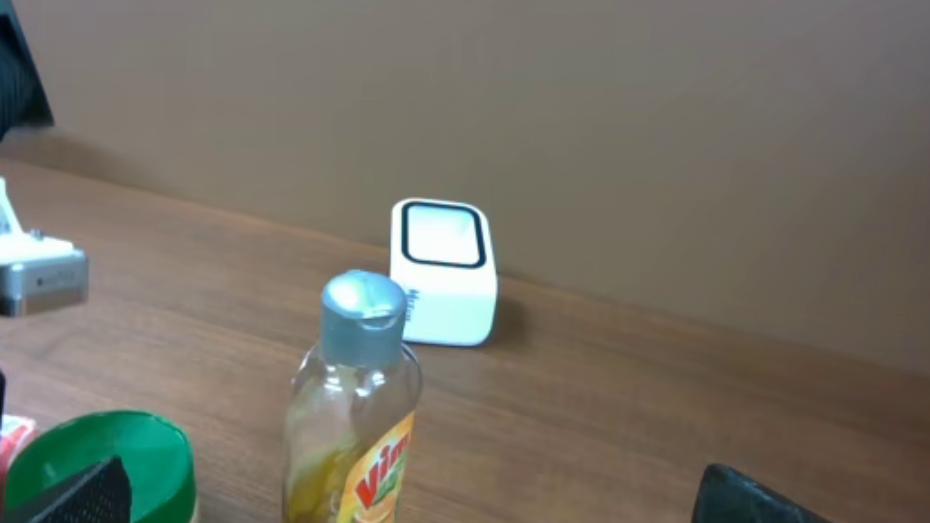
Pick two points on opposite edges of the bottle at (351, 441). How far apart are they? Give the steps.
True size: about 4.8 cm
Opposite edges: (285, 431), (408, 450)
Apparent size = sqrt((408 - 285)^2 + (450 - 431)^2) = 124 px
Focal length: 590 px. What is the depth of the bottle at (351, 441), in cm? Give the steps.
Distance = focal length * true size / apparent size = 590 * 4.8 / 124 = 22.8 cm
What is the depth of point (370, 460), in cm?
21.7
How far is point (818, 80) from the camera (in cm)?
48.1
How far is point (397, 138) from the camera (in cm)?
61.2
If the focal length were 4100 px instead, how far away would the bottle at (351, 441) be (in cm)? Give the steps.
Distance = focal length * true size / apparent size = 4100 * 4.8 / 124 = 158.7 cm
